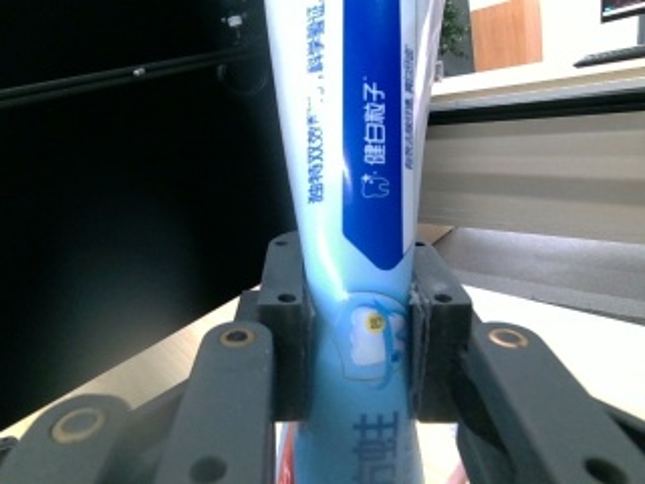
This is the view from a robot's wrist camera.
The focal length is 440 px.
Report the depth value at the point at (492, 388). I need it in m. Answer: ~0.063 meters.
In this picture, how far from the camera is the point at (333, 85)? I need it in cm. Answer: ~7.4 centimeters.
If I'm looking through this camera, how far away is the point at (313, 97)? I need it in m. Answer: ~0.075 meters.
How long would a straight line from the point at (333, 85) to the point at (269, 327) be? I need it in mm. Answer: ~43 millimeters.
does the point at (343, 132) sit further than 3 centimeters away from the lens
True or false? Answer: True.
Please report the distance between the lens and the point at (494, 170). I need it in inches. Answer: ~56.0 inches.
